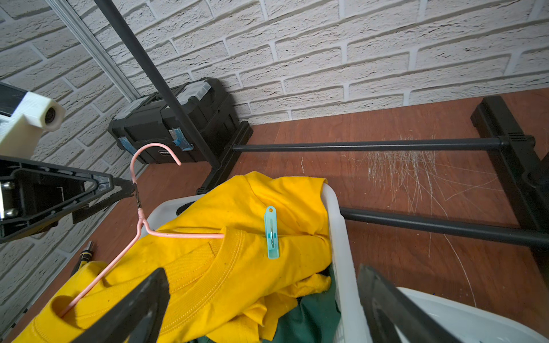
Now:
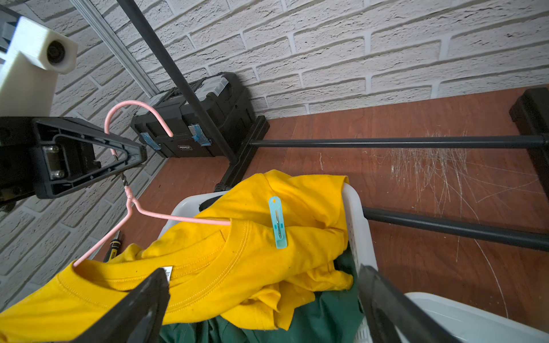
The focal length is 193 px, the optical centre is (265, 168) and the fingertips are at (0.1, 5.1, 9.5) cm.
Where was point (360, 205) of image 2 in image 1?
[337, 206]
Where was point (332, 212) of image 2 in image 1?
[316, 218]
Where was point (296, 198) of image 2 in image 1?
[278, 203]
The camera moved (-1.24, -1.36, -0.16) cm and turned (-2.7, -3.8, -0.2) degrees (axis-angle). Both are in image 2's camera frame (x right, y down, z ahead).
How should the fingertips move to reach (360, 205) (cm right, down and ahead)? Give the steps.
Match in image 1: (337, 206)
Lens distortion: small
With the camera's turn undone = (337, 206) rotated by (2.7, 3.8, 0.2) degrees = (351, 198)
Shift in x = 351 − 360 = -9 px, too small to triangulate
Depth by eye ≈ 25.3 cm
Right of the camera ≈ 12.5 cm
Down from the camera ≈ 4.6 cm
Offset = (right, down, depth) − fingertips = (12.5, 4.6, 25.3) − (0.1, 5.1, 9.5) = (12.4, -0.5, 15.8) cm
Between the fingers? no
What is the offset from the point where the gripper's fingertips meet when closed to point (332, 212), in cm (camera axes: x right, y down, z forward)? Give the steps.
Match in image 1: (316, 218)
Lens distortion: small
With the camera's turn undone = (316, 218) rotated by (2.7, 3.8, 0.2) degrees = (329, 209)
Shift in x = 329 − 332 = -3 px, too small to triangulate
Depth by eye ≈ 26.8 cm
Right of the camera ≈ 9.4 cm
Down from the camera ≈ 5.8 cm
Offset = (right, down, depth) − fingertips = (9.4, 5.8, 26.8) − (0.1, 5.1, 9.5) = (9.3, 0.7, 17.3) cm
Between the fingers? no
